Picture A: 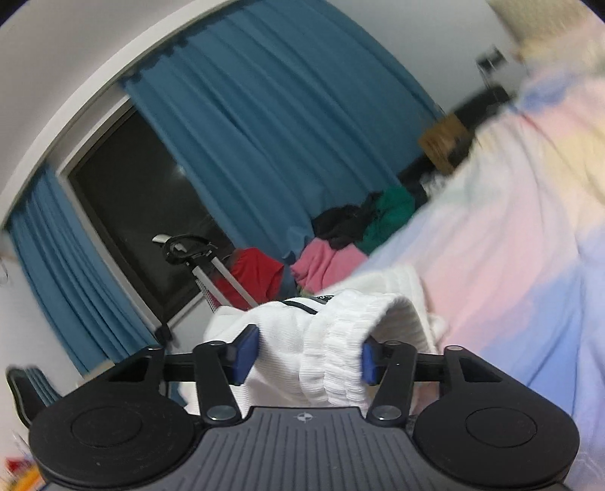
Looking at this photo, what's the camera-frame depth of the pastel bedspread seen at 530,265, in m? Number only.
0.19
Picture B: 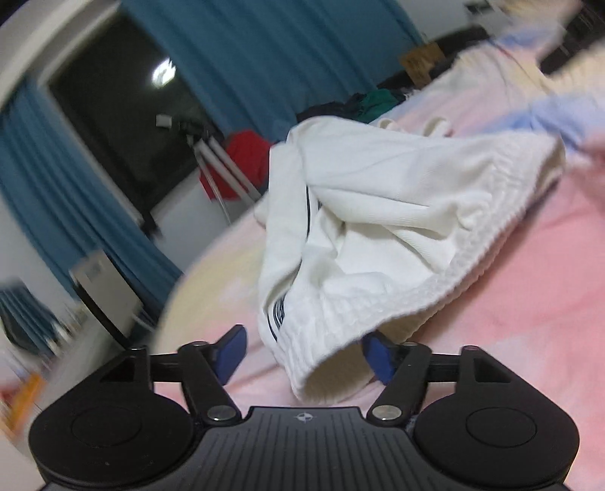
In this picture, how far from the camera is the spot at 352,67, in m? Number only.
1.49
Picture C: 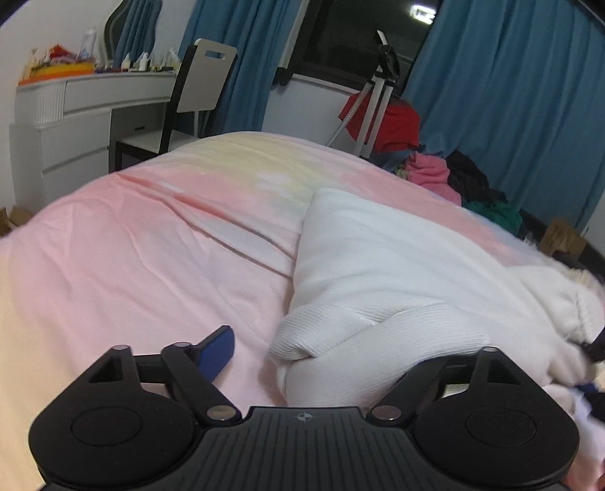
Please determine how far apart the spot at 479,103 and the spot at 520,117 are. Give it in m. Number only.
0.30
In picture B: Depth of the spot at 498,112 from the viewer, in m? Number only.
0.36
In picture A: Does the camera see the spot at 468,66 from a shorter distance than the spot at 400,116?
Yep.
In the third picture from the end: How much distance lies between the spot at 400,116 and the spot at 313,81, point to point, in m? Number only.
0.58
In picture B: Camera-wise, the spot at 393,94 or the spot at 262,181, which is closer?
spot at 393,94
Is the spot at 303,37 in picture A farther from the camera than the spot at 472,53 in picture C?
Yep.
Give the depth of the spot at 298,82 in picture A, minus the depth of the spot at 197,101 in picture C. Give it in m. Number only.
0.33
